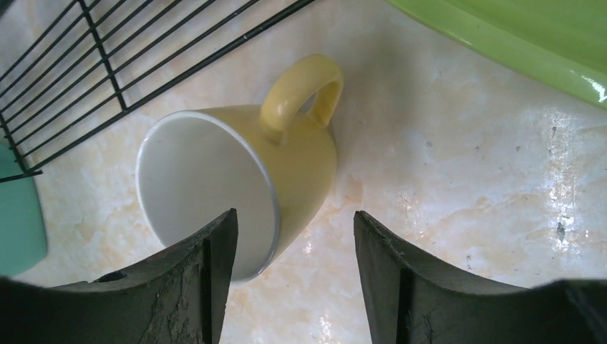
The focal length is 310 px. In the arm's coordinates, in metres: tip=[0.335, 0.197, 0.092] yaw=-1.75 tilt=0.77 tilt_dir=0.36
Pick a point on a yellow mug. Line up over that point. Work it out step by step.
Yellow mug: pixel (304, 168)
Spot straight below the gripper: (295, 216)
Gap right in the image ~ 0.003 m
Gap up in the image ~ 0.023 m
Image right, in the arm's axes = (cos(yaw), sin(yaw)) = (cos(-1.75), sin(-1.75)) = (-0.178, -0.984)
Image up, in the arm's axes = (-sin(yaw), cos(yaw)) = (0.984, -0.178)
Move = gap right * image right + gap up * image up = 0.003 * (-0.178, -0.984) + 0.023 * (0.984, -0.178) = (0.022, -0.007) m
Target = tip + move = (0.335, 0.197) + (0.022, -0.007) = (0.357, 0.190) m
Length of the move = sqrt(0.022**2 + (-0.007)**2) = 0.023 m
Already lined up (within 0.02 m)? 0.023 >= 0.02, so no
